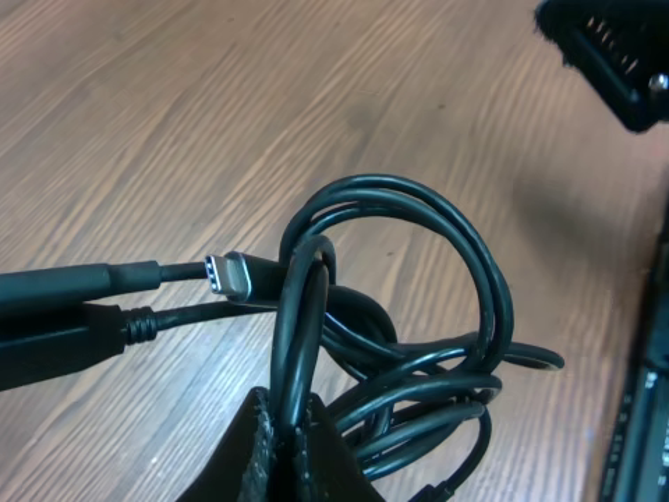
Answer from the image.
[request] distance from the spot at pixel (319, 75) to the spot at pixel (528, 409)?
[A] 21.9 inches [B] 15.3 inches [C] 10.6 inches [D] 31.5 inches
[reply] B
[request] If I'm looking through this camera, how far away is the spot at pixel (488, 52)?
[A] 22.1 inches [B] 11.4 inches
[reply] A
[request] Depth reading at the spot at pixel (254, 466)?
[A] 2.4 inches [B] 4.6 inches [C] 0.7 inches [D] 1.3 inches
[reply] A
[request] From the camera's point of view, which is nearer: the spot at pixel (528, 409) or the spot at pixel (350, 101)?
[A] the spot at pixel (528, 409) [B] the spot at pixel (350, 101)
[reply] A
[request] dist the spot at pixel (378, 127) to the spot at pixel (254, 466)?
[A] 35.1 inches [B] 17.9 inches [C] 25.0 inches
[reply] B
